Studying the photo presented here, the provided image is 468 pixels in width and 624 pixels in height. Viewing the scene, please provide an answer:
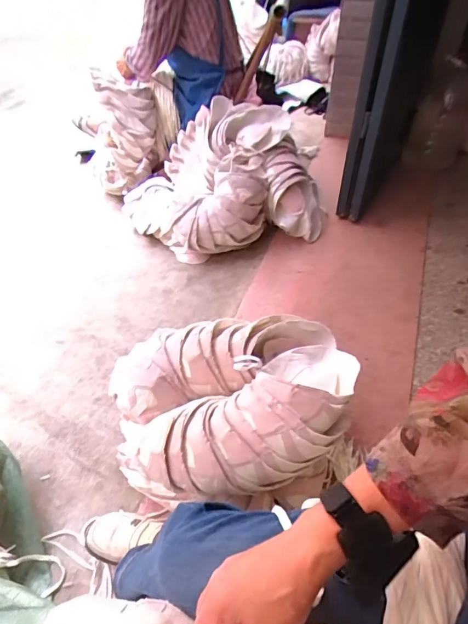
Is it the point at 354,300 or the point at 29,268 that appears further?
the point at 29,268

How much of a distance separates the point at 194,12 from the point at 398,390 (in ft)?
4.553

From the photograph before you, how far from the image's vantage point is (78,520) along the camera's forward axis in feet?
2.848

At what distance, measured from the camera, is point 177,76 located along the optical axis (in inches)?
61.33

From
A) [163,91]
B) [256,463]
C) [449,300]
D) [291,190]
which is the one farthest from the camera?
[163,91]

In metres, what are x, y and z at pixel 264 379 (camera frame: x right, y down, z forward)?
(0.054, 0.120, 0.727)

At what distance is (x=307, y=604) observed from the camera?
281mm

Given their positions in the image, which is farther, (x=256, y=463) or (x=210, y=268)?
(x=210, y=268)

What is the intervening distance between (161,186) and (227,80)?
0.497 meters

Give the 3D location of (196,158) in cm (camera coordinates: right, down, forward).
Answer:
(-12.9, -52.8, 140.7)

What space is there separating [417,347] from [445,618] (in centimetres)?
87.3

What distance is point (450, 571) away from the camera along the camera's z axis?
34.6 centimetres

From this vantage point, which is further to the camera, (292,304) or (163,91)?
(163,91)

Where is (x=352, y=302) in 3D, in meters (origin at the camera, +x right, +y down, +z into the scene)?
(0.354, -0.027, 1.220)

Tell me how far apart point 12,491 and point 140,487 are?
0.940 ft

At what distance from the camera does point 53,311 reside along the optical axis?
140.0 cm

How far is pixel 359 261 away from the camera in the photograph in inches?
53.90

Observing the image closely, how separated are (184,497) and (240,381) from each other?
0.751 ft

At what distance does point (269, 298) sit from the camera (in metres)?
1.279

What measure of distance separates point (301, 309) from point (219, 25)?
3.475 feet

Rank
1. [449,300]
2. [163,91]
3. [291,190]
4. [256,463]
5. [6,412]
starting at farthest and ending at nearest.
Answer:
[163,91] → [291,190] → [449,300] → [6,412] → [256,463]

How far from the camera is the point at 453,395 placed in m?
0.321

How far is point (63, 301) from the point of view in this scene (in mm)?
1458
